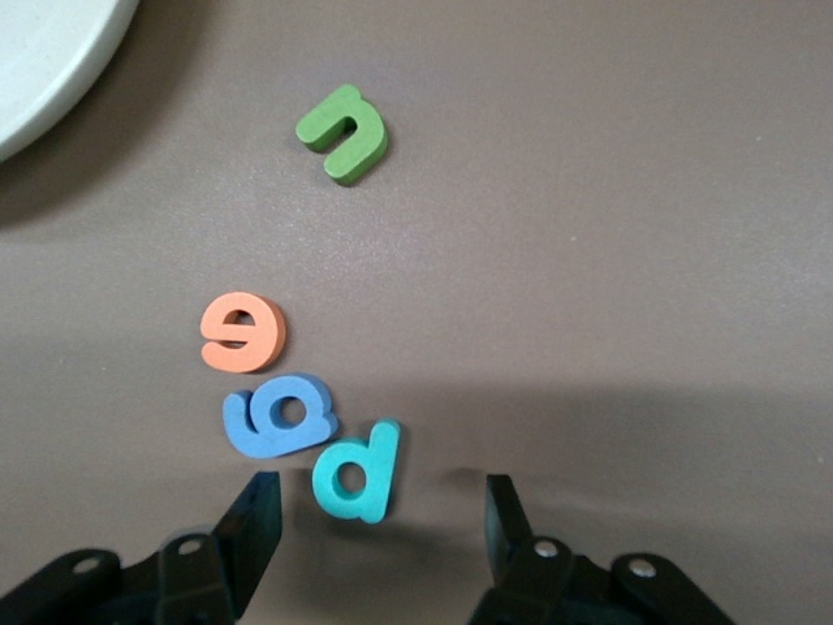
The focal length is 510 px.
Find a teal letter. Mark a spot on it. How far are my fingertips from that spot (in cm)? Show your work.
Where the fingertips would meet: pixel (386, 497), depth ~ 16.4 cm
Teal letter: pixel (374, 455), depth ~ 15.5 cm
Forward = object depth - fingertip depth = 15.5 - 16.4 = -0.9 cm
Right of the fingertips ~ -0.3 cm
Down from the fingertips ~ -1.7 cm
Straight-line distance = sqrt(forward**2 + right**2 + down**2) = sqrt((-0.9)**2 + (-0.3)**2 + (-1.7)**2) = 1.9 cm
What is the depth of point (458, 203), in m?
0.16
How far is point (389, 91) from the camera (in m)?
0.17
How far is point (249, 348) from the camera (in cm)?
15.8
